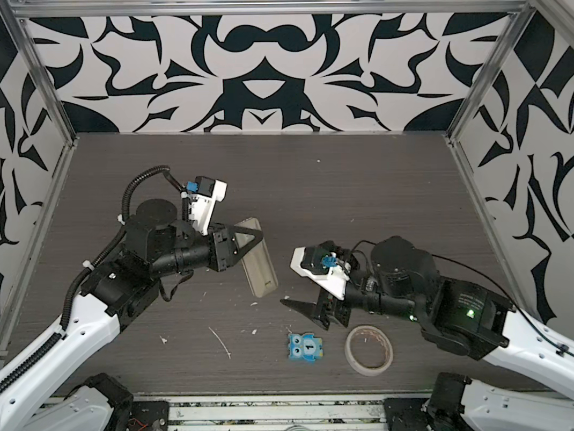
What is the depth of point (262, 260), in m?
0.687
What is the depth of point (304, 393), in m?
0.808
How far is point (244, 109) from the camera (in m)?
1.206
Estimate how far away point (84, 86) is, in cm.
113.1
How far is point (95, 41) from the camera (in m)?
1.031
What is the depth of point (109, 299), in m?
0.525
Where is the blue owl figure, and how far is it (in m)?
(308, 346), 0.828 m
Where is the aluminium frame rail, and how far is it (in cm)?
(3, 4), 92.3 cm
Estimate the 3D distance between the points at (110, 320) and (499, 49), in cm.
108.7
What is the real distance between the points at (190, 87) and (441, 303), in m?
0.844
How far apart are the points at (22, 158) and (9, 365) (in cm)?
71.1
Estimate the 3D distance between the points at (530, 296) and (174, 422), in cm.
84.6
